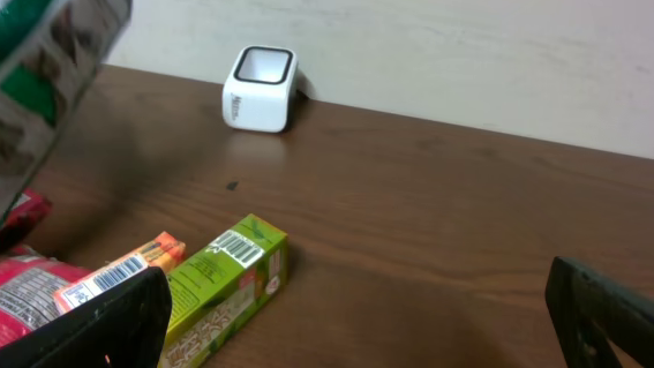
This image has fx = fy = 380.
How far laterally do the gripper fingers have to travel to be aligned with the barcode seen at (129, 264)? (in cm) Answer in a sentence.
The lateral offset of the barcode seen at (129, 264) from the gripper fingertips is 13.6 cm to the left.
is the orange packet seen at (160, 253) left of the jaws
yes
What's the left-right separation from the fingertips to the green box seen at (227, 280)? (in cm) Answer in a sentence.
To line the gripper up with the green box seen at (227, 280), it needs to move 7.5 cm to the left.
Guess how far the orange packet seen at (160, 253) is from the lens. (in cm) Answer in a sentence.
The camera sees the orange packet seen at (160, 253) at a depth of 24.2 cm.
How far forward must the end effector still travel before its fingertips draw even with the barcode seen at (129, 264)? (in cm) Answer in a sentence.
Along the gripper's pointing direction, the barcode seen at (129, 264) lies ahead of the fingertips by 10.8 cm.
With 19 cm more along my pointing direction, would I still be short of the green box seen at (227, 280)?
no
